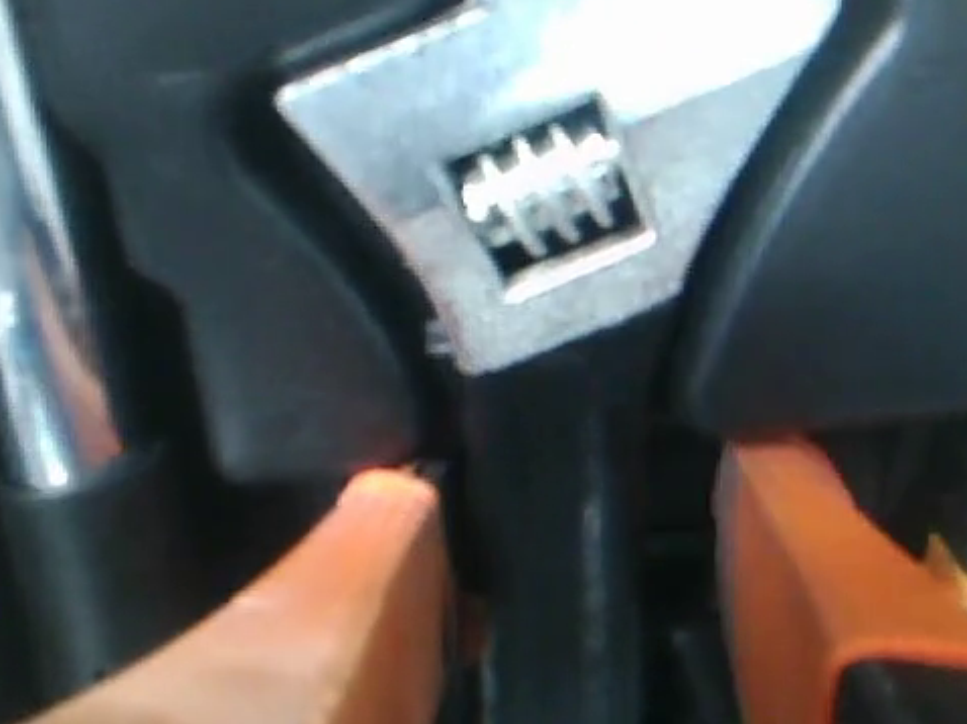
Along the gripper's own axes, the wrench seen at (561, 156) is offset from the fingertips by 0.3 centimetres left, 4.9 centimetres up and 1.9 centimetres back.
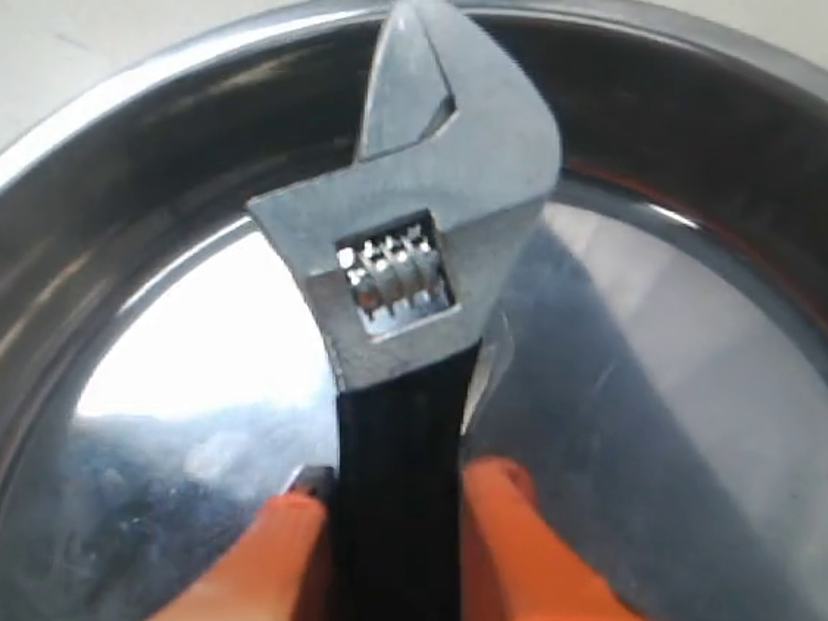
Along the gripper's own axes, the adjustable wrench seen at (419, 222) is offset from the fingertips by 0.3 centimetres right, 5.1 centimetres up and 0.9 centimetres back.
